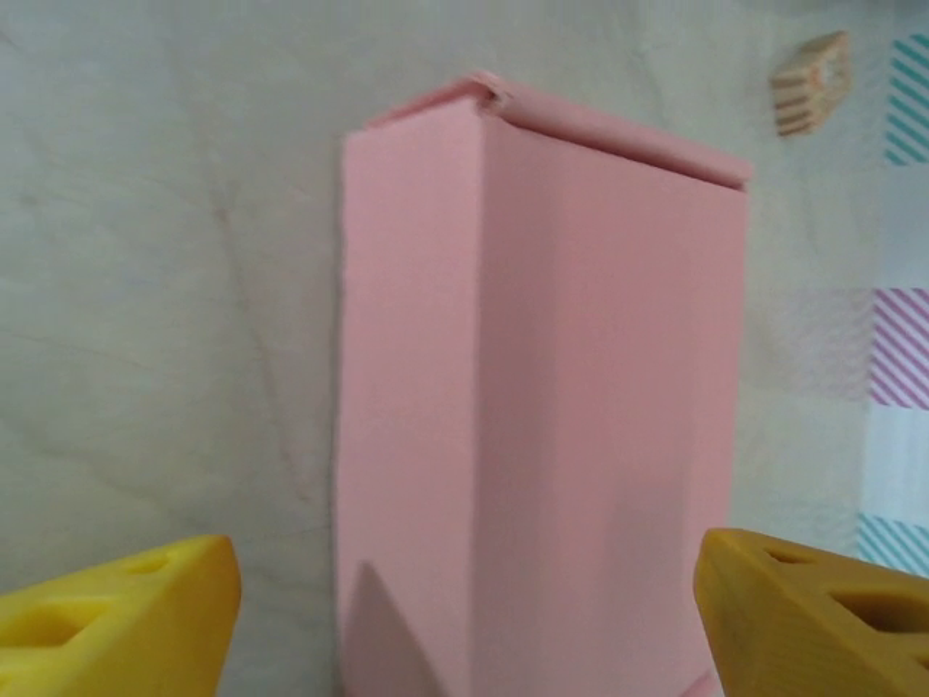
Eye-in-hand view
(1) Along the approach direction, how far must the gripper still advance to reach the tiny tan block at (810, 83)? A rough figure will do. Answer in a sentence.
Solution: Ignoring sideways offset, the tiny tan block at (810, 83) is ahead of the fingertips along the approach axis by 8 in.
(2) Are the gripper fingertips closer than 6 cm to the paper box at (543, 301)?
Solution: yes
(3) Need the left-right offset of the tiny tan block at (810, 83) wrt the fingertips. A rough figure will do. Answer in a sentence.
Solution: The lateral shift required before the jaws line up with the tiny tan block at (810, 83) is 6 in to the right.
